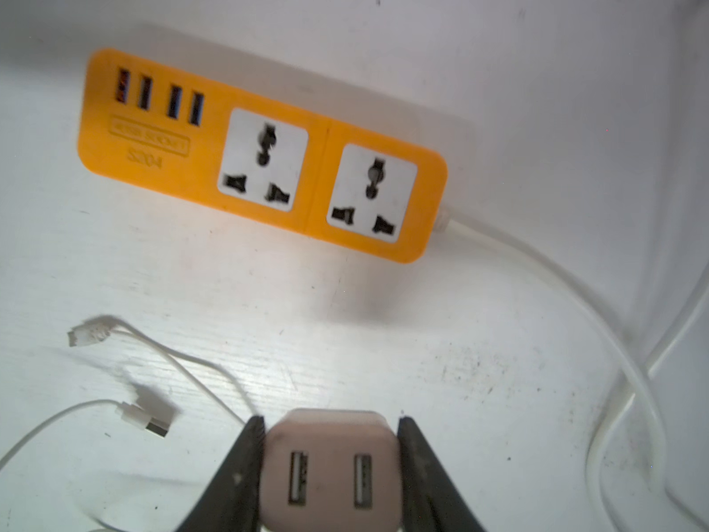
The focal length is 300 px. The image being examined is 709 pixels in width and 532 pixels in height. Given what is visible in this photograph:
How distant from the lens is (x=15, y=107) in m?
0.137

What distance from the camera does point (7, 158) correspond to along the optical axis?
140 millimetres

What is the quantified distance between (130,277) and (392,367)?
0.162 m

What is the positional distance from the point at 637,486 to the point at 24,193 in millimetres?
419

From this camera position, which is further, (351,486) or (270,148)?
(270,148)

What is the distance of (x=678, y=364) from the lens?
0.692 feet

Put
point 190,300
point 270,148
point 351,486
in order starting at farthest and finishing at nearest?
point 190,300 > point 270,148 > point 351,486

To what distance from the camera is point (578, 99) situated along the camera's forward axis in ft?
0.566

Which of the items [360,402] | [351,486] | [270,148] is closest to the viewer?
[351,486]

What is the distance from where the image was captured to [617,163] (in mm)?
181

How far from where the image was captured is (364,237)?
14.0cm

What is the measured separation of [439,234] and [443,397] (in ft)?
0.318

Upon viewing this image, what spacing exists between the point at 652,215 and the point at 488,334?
11.2cm

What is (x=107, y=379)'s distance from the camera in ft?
0.544

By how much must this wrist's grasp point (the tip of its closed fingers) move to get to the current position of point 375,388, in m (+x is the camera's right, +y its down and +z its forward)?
(0.020, 0.021, 0.094)

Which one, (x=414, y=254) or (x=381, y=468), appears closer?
(x=381, y=468)

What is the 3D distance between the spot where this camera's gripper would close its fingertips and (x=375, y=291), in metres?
0.093

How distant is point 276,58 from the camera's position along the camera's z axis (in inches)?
5.87

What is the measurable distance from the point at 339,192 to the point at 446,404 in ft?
0.473

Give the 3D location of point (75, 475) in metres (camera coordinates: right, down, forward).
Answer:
(-0.176, 0.123, 0.173)

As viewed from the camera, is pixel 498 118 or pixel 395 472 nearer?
pixel 395 472

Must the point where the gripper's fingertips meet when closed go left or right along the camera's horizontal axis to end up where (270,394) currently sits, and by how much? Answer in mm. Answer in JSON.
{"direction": "left", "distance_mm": 44}

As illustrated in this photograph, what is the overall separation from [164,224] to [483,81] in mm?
187

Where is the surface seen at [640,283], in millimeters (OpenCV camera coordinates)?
(170, 10, 195)

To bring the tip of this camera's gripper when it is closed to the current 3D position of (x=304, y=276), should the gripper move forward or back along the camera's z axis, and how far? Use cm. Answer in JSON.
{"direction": "forward", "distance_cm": 7.6}

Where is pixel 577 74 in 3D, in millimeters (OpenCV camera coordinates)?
(118, -95, 170)

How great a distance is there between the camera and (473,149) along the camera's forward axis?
6.68 inches
